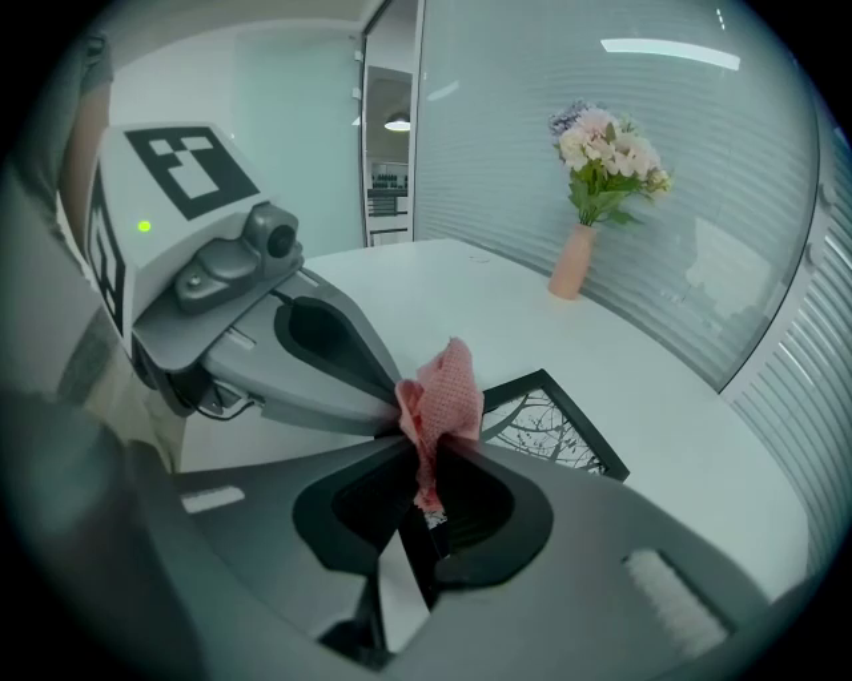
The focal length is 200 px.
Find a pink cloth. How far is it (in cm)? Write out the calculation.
Pixel: (441, 390)
Endpoints: (405, 433), (481, 418)
Size in pixels = sqrt((481 - 405)^2 + (433 - 418)^2) = 77 px
Physical size ≈ 4.3 cm
Distance from the camera = focal length * physical size / size in pixels = 200 * 4.3 / 77 = 11.2 cm
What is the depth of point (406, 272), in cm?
36.8
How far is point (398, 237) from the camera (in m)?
2.233
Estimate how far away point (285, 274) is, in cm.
10.7
